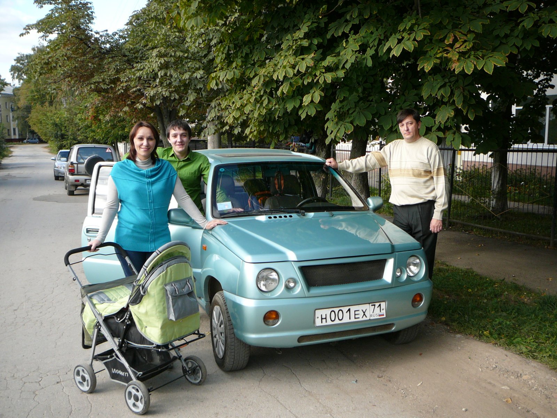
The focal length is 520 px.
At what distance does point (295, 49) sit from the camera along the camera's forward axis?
6.91 metres

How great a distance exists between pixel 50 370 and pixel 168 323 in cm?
145

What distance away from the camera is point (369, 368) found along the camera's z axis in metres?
4.23

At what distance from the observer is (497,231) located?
9852mm

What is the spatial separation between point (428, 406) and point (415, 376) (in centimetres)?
49

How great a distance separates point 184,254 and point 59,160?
2352cm

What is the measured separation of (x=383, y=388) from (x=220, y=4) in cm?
550

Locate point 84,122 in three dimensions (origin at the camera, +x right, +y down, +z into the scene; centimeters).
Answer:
(-1412, -628, 3812)

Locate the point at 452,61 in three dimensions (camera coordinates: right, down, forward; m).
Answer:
(1.86, -1.57, 5.61)

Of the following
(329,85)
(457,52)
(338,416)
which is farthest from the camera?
(329,85)

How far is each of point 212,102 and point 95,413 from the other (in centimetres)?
1084

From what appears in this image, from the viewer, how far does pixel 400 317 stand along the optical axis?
406cm

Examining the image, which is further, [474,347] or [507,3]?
[507,3]

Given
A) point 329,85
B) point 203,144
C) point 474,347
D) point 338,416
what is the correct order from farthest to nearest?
point 203,144 → point 329,85 → point 474,347 → point 338,416

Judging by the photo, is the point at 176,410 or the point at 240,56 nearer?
the point at 176,410

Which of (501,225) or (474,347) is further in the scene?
(501,225)

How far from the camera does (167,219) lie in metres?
4.47

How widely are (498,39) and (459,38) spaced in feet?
1.98

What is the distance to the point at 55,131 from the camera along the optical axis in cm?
6253

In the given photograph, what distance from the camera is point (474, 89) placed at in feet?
19.9

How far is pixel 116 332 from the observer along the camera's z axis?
372cm

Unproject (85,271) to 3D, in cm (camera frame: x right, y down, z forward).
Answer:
(-195, 63, 530)

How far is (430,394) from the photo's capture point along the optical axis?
3.78 metres
